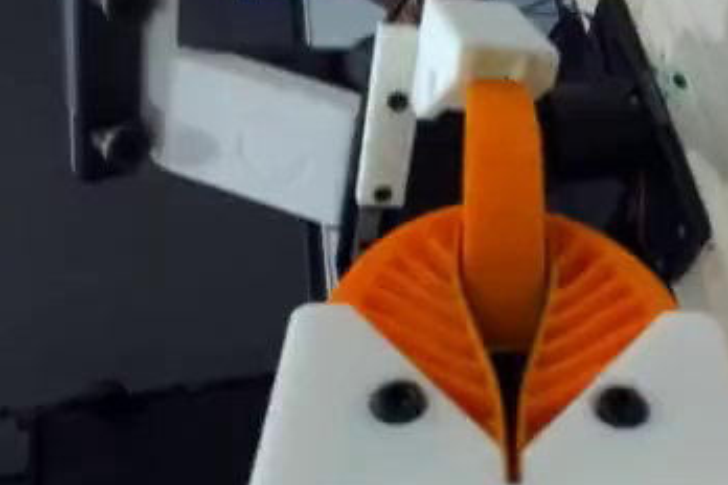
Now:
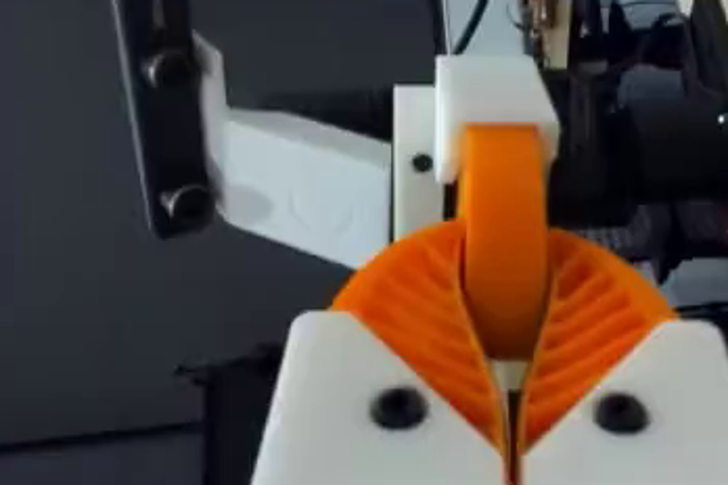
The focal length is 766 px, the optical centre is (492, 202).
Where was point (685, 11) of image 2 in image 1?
[588, 10]
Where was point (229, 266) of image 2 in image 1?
[65, 293]
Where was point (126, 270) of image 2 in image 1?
out of view
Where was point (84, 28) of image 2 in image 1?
out of view
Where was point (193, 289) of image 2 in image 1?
[22, 318]
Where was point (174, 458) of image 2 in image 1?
out of view
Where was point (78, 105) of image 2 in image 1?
out of view
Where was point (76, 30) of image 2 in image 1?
out of view
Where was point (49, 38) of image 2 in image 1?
out of view
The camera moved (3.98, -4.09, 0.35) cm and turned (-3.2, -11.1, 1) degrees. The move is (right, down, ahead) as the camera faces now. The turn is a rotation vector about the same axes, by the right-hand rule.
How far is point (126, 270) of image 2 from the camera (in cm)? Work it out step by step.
Match in image 1: out of view, so can't triangulate
Estimated depth ~ 190.4 cm
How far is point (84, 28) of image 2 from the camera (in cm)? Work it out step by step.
Match in image 1: out of view, so can't triangulate
Estimated depth ~ 207.6 cm
